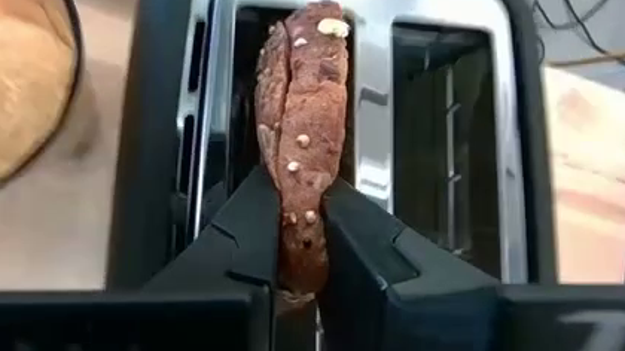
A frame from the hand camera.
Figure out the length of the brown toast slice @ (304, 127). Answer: about 7cm
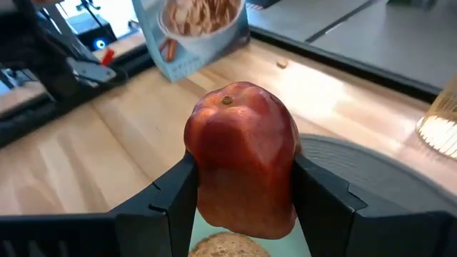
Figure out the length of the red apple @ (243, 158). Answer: about 7cm
